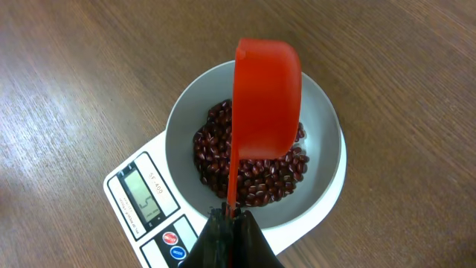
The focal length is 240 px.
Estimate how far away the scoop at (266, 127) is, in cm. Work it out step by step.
True span ~ 2.5 cm
Opposite edges: (232, 125), (295, 129)
Apparent span = sqrt((295 - 232)**2 + (129 - 125)**2) = 63 px
Depth = focal length * true span / apparent span = 240 * 2.5 / 63 = 9.5 cm
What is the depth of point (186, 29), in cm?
29.8
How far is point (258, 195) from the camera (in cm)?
19.3
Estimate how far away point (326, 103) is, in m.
0.165
